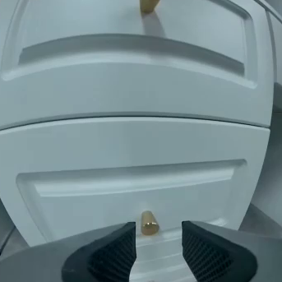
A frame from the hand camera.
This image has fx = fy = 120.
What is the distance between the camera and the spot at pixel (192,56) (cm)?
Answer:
The camera is 11.1 cm from the spot at pixel (192,56).
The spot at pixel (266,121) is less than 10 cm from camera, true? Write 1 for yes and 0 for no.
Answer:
0
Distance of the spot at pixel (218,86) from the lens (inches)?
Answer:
Around 4.6 in.
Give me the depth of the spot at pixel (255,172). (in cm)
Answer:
14.4 cm.
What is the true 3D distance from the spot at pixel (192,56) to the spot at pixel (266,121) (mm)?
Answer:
It comes to 144 mm.
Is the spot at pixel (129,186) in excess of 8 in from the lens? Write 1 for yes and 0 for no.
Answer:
0
